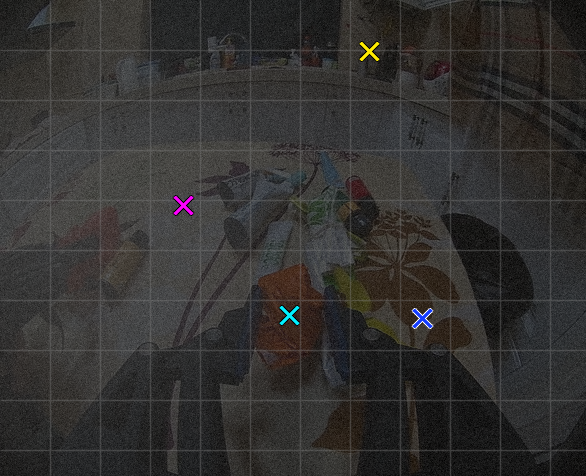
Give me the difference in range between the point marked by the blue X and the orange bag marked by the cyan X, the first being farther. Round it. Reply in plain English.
The gap is 4 cm.
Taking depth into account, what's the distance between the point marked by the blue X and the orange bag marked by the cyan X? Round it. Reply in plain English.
About 12 cm apart.
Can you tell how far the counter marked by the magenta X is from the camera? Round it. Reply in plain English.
25 cm or so.
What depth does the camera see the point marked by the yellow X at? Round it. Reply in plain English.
112 cm or so.
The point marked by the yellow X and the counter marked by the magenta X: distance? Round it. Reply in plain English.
That's roughly 166 cm.
